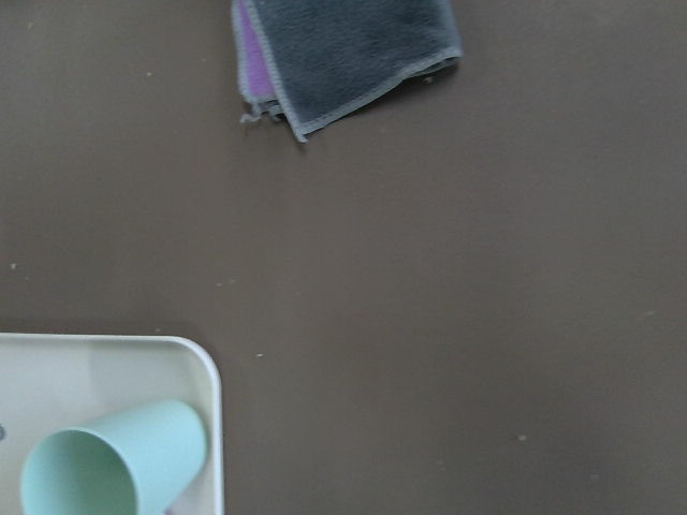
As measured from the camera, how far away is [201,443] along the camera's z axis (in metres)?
0.321

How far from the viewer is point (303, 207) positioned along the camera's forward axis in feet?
1.010

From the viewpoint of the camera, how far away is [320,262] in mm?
306

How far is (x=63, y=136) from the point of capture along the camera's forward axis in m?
0.355

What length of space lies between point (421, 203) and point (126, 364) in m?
0.230

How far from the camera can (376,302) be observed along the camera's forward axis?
29.7 centimetres

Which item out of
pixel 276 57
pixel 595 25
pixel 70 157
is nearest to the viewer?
pixel 595 25

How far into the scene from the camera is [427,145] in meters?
0.286

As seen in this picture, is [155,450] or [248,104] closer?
[155,450]

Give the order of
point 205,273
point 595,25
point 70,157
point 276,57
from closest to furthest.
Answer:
point 595,25, point 276,57, point 205,273, point 70,157

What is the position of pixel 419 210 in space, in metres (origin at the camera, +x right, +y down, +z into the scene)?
(0.043, -0.026, 0.289)

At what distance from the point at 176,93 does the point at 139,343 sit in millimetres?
171

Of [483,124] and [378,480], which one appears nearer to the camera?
[483,124]

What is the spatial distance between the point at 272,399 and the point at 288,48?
8.55 inches

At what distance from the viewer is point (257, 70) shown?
30.3 centimetres

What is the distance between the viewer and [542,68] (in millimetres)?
269

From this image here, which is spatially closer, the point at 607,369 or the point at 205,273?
the point at 607,369

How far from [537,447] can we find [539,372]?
0.042m

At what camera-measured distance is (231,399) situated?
0.325 meters

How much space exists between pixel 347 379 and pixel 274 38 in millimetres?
211

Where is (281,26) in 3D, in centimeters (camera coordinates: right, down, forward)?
(-3.8, -13.8, 29.7)

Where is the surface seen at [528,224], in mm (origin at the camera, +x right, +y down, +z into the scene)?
(101, -17, 273)

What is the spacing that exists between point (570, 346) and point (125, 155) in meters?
0.307
